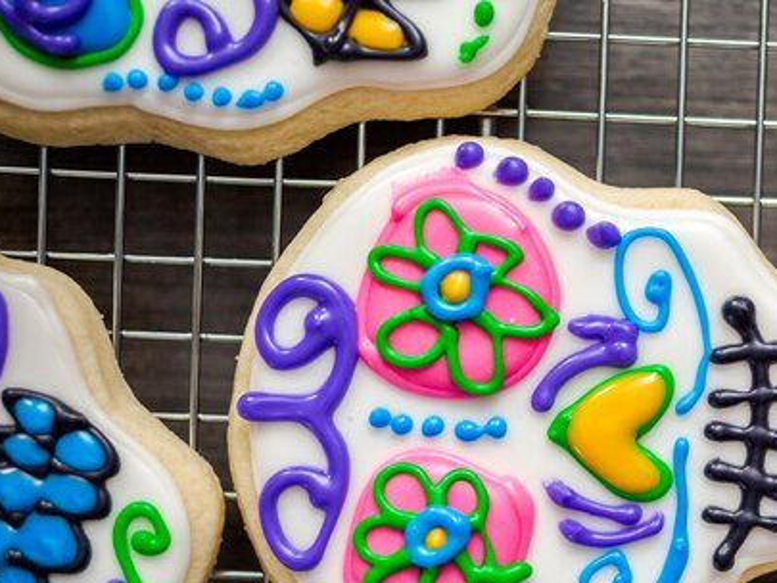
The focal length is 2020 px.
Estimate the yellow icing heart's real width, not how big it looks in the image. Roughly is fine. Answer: Roughly 0.02 m
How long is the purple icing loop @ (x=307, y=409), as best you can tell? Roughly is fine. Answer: Roughly 0.04 m
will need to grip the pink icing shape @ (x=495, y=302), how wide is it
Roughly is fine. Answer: Roughly 0.03 m
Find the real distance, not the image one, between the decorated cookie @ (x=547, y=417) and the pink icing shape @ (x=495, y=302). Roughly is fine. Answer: Roughly 0.02 m
